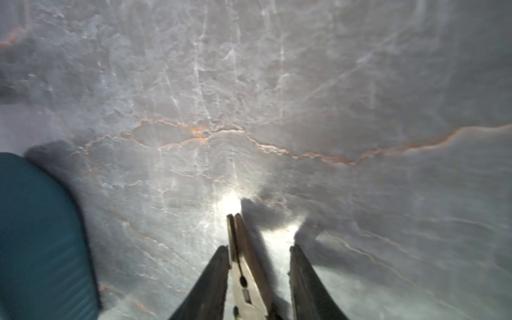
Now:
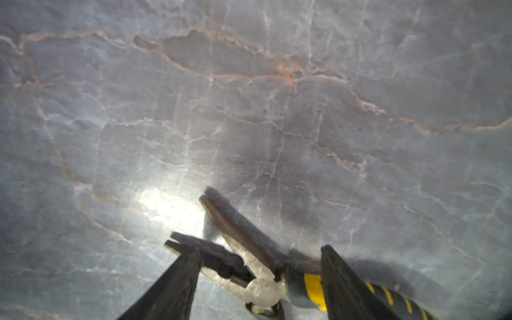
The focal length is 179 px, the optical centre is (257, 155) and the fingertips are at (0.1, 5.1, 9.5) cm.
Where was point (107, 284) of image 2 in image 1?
[151, 285]
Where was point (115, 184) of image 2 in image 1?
[137, 221]
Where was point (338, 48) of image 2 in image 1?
[226, 106]
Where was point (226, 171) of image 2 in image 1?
[187, 212]
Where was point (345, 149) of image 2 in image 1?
[263, 189]
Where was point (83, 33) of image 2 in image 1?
[102, 137]
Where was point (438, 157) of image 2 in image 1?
[365, 190]
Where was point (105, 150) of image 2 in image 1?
[127, 201]
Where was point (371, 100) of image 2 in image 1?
[269, 142]
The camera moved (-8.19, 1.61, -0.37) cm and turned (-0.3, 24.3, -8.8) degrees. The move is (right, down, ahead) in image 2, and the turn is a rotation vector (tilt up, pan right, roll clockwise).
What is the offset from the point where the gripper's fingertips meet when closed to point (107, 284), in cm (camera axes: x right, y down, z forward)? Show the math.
Same point in image 1: (151, 285)
Lens distortion: small
With the camera's turn undone = (151, 285) rotated by (0.3, -24.3, 8.8) degrees = (-33, 319)
Shift in x = -33 - 107 = -140 px
Pixels from centre = -33 - 257 = -290 px
Depth = (focal length * move right - pixels from centre * move ahead) / shift = (179 * (-8.19) - (-290) * (-0.37)) / (-140) = (-1466.01 - 107.3) / (-140) = -1573.31 / (-140) = 11.2 cm
Right of the camera ~ -9.4 cm
Down from the camera ~ 7.5 cm
From the fingertips = (right, down, depth) - fingertips = (-9.4, 7.5, 11.2) - (0.1, 5.1, 9.5) = (-9.5, 2.4, 1.7) cm
Between the fingers? no
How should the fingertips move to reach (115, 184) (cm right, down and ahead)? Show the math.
Same point in image 1: (137, 221)
Lens distortion: small
With the camera's turn undone = (137, 221) rotated by (0.3, -24.3, 8.8) degrees = (-48, 220)
Shift in x = -48 - 115 = -163 px
Pixels from centre = -48 - 257 = -305 px
Depth = (focal length * move right - pixels from centre * move ahead) / shift = (179 * (-8.19) - (-305) * (-0.37)) / (-163) = (-1466.01 - 112.85) / (-163) = -1578.86 / (-163) = 9.7 cm
Right of the camera = (x - centre x) * depth / focal length = (115 - 257) * 9.7 / 179 = -7.7 cm
Down from the camera = (y - centre y) * depth / focal length = (184 - 155) * 9.7 / 179 = 1.6 cm
From the fingertips = (right, down, depth) - fingertips = (-7.7, 1.6, 9.7) - (0.1, 5.1, 9.5) = (-7.8, -3.5, 0.2) cm
Between the fingers? no
